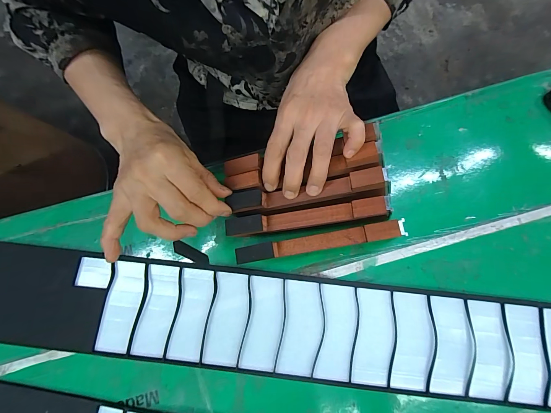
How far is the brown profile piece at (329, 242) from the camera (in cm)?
24.7
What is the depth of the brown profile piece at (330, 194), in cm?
25.7
